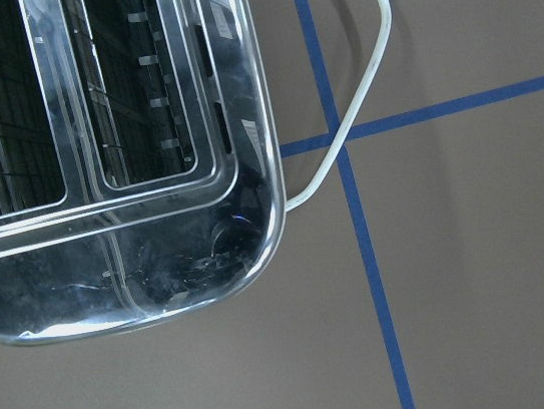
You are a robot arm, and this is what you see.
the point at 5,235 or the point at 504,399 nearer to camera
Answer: The point at 5,235
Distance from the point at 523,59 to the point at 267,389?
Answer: ~32.6 cm
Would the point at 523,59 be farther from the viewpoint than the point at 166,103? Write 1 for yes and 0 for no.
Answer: 1
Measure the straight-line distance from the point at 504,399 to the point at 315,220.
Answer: ~20.7 cm
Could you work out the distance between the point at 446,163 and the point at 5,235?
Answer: ~30.5 cm
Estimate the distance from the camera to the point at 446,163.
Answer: ~36.3 cm
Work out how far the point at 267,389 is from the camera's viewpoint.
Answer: ~37.1 cm
